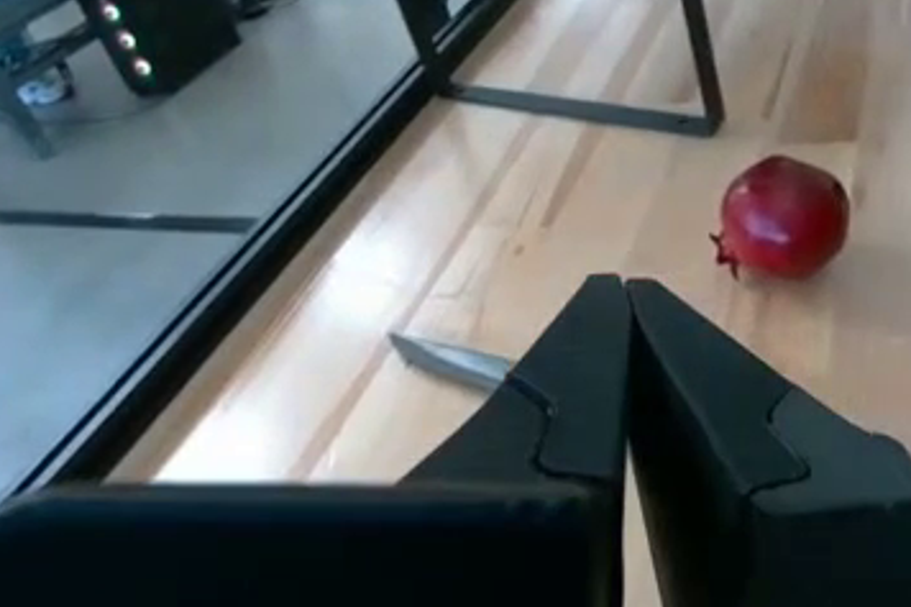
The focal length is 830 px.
If a grasp were aimed at the exact centre of this view, on which side of the red pomegranate would the gripper close, right or left? left
Say someone nudges the red pomegranate straight toward the middle of the picture. Would it slide left or right? left
